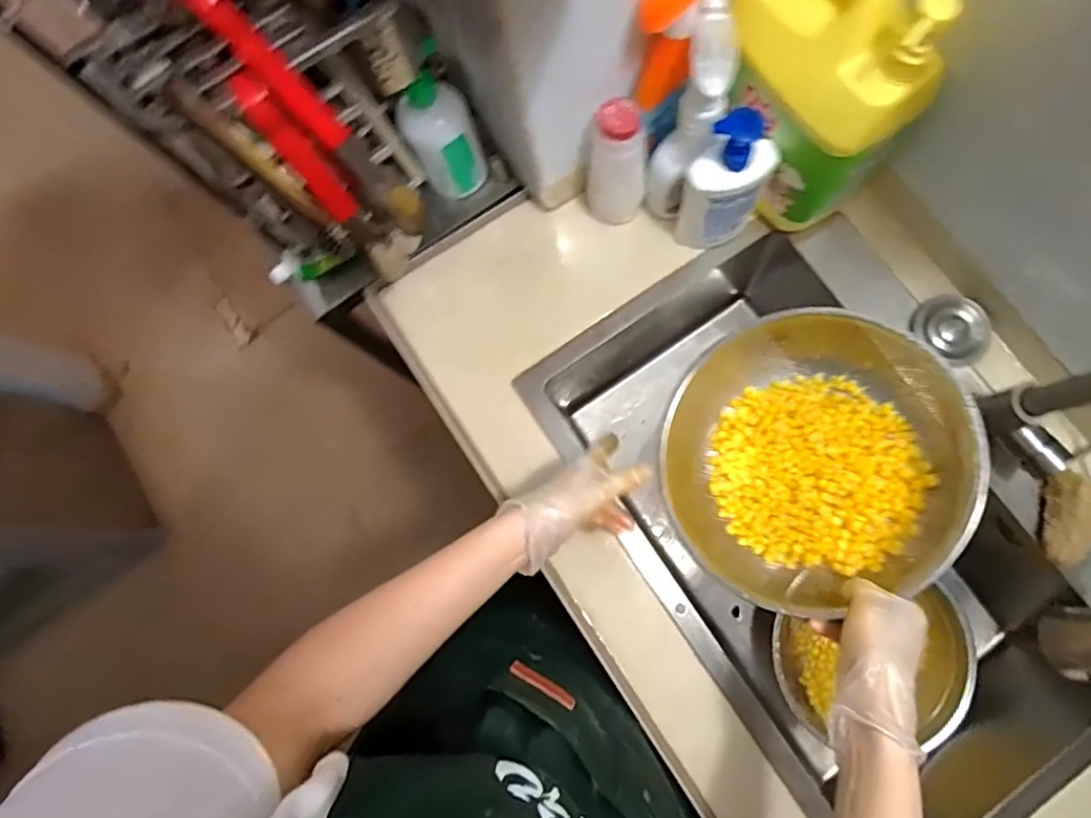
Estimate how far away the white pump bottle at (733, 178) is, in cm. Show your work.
Edge pixels: (757, 110), (687, 247)
True span: about 16.3 cm
Span in the image = sqrt((757 - 687)^2 + (247 - 110)^2) = 154 px
Focal length: about 590 px
Depth = focal length * true span / span in the image = 590 * 16.3 / 154 = 62.4 cm
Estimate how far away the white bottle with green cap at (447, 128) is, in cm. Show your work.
Edge pixels: (411, 82), (477, 191)
True span: about 14.3 cm
Span in the image = sqrt((477 - 411)^2 + (191 - 82)^2) = 127 px
Depth = focal length * true span / span in the image = 590 * 14.3 / 127 = 66.4 cm
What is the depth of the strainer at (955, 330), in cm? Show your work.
Edge pixels: (919, 302), (984, 353)
True span: about 9.5 cm
Span in the image = sqrt((984 - 919)^2 + (353 - 302)^2) = 83 px
Depth = focal length * true span / span in the image = 590 * 9.5 / 83 = 67.5 cm
